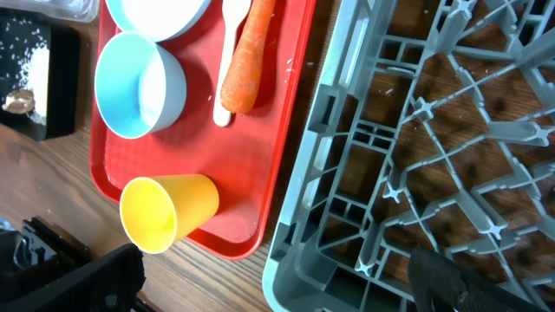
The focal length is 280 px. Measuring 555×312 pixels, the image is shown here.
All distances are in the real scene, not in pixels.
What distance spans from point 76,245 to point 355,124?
1.643ft

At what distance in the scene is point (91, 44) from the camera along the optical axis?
40.6 centimetres

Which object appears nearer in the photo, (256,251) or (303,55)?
(303,55)

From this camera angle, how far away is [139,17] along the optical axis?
354mm

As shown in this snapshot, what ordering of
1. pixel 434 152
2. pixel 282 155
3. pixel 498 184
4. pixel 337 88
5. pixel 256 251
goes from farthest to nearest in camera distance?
1. pixel 256 251
2. pixel 282 155
3. pixel 434 152
4. pixel 498 184
5. pixel 337 88

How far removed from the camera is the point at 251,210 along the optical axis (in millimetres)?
319

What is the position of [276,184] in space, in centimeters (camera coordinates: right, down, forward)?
(0.1, 3.0, 29.4)

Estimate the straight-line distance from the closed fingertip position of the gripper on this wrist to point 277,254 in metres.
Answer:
0.12

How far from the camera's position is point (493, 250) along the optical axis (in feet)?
0.66

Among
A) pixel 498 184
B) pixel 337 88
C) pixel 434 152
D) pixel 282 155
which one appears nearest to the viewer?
pixel 337 88

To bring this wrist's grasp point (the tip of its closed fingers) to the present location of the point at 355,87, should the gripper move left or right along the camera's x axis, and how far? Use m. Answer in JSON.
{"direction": "right", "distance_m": 0.061}

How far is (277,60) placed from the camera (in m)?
0.29

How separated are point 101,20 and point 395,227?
1.443 ft

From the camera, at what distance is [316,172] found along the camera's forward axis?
0.20 meters

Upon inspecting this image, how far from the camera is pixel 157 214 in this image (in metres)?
0.31

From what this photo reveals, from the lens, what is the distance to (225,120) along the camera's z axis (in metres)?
0.31

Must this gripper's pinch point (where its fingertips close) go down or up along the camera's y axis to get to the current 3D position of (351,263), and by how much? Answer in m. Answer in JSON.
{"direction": "down", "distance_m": 0.067}

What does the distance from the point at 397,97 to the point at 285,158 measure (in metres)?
0.12

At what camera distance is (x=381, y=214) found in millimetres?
255

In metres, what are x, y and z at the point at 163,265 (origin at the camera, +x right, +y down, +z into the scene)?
(-0.155, 0.154, 0.389)

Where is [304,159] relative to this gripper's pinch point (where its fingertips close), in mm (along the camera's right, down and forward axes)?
(20, -32, 87)

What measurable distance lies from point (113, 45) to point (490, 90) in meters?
0.38

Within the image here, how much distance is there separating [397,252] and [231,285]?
0.20 metres

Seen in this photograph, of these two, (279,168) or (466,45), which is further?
(279,168)

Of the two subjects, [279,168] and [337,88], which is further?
[279,168]

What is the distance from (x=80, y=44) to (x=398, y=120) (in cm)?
45.4

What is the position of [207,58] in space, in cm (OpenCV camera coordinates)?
(-7.7, -11.1, 32.1)
